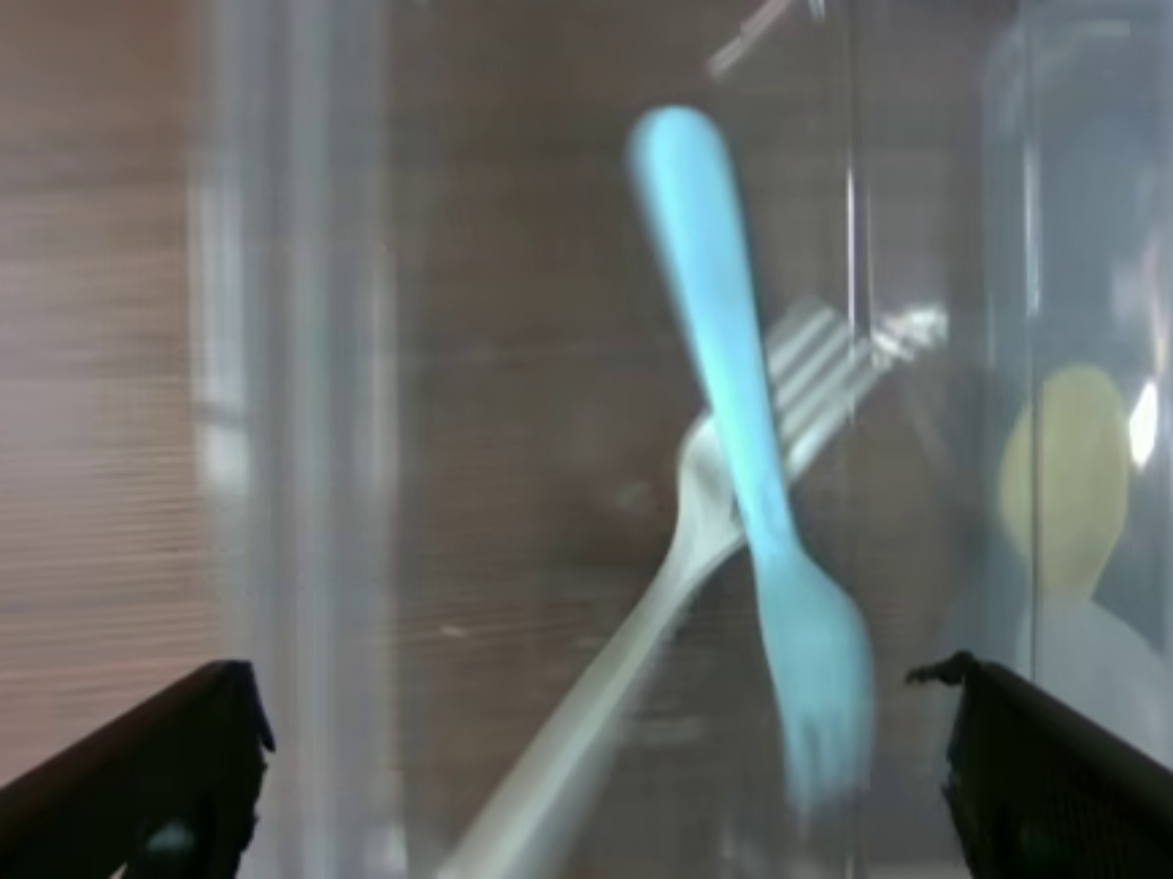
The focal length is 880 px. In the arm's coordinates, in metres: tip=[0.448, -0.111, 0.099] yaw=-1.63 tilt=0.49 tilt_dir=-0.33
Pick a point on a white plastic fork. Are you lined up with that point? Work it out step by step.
White plastic fork: pixel (822, 366)
Where the gripper would land: (543, 547)
Offset right in the image ~ 0.066 m
Offset up in the image ~ 0.042 m
Image right, in the arm's axes = (cos(yaw), sin(yaw)) = (cos(-1.63), sin(-1.63)) = (-0.059, -0.998)
Image up, in the arm's axes = (-sin(yaw), cos(yaw)) = (0.998, -0.059)
Move = offset right * image right + offset up * image up = 0.066 * (-0.059, -0.998) + 0.042 * (0.998, -0.059) = (0.038, -0.068) m
New position = tip + move = (0.448, -0.111) + (0.038, -0.068) = (0.486, -0.179) m
Length of the move = sqrt(0.038**2 + (-0.068)**2) = 0.078 m
Lined up (within 0.02 m)? 0.078 >= 0.02, so no
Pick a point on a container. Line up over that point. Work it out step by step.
Container: pixel (1047, 163)
Where the gripper would land: (543, 547)
Offset right in the image ~ 0.123 m
Offset up in the image ~ 0.092 m
Image right, in the arm's axes = (cos(yaw), sin(yaw)) = (cos(-1.63), sin(-1.63)) = (-0.059, -0.998)
Image up, in the arm's axes = (-sin(yaw), cos(yaw)) = (0.998, -0.059)
Move = offset right * image right + offset up * image up = 0.123 * (-0.059, -0.998) + 0.092 * (0.998, -0.059) = (0.085, -0.128) m
New position = tip + move = (0.448, -0.111) + (0.085, -0.128) = (0.533, -0.239) m
Length of the move = sqrt(0.085**2 + (-0.128)**2) = 0.154 m
Lined up to begin with (within 0.02 m)? 0.154 >= 0.02, so no
